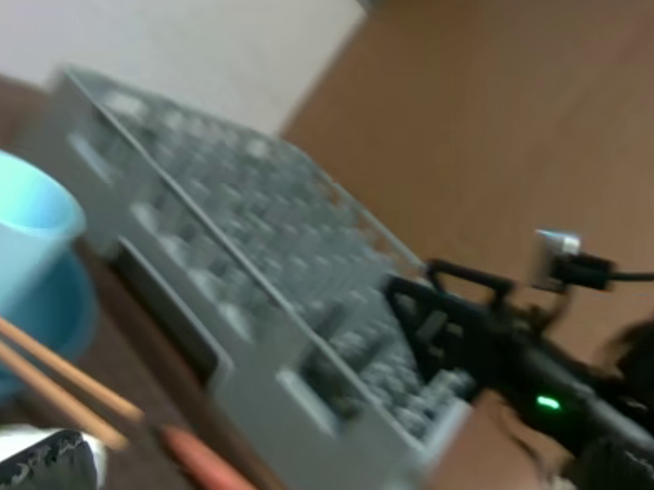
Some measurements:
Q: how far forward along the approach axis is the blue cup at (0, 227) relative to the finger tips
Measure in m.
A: about 0.192m
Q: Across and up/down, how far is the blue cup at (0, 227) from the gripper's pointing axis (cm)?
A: 17.6cm to the left, 3.1cm down
